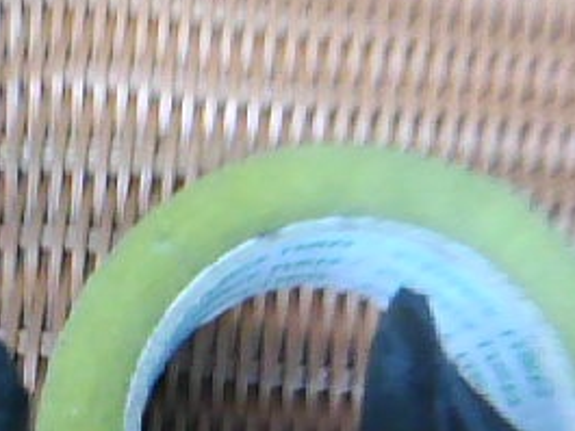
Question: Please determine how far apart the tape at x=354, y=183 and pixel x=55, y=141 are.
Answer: approx. 3.3 inches

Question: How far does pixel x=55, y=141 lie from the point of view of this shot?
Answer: approx. 9.8 inches

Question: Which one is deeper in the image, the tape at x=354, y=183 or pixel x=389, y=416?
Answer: the tape at x=354, y=183

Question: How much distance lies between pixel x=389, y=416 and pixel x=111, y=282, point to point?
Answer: approx. 3.5 inches

